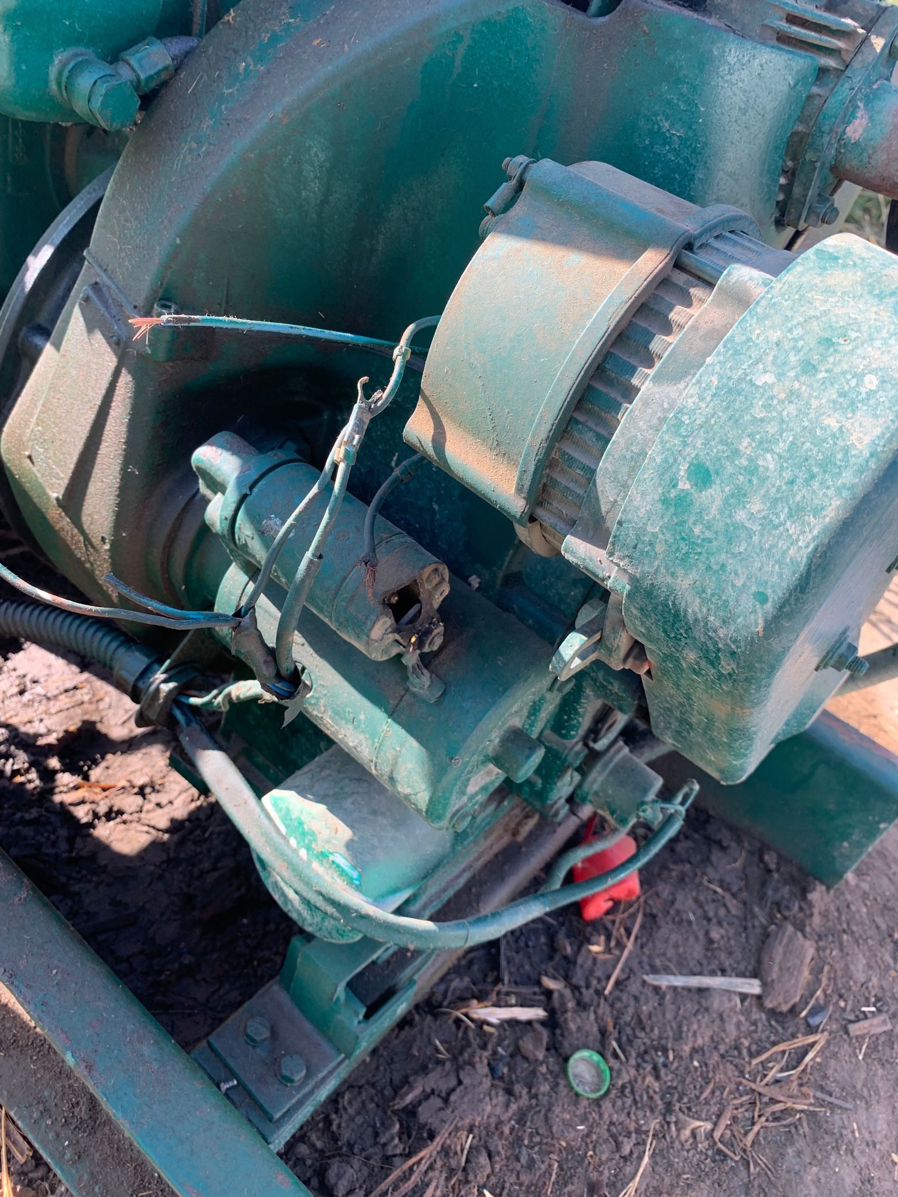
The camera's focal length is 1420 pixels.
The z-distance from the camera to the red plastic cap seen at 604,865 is 849 mm.
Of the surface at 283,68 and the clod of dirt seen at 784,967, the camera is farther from the clod of dirt seen at 784,967.
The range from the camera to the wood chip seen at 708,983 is 828 mm.
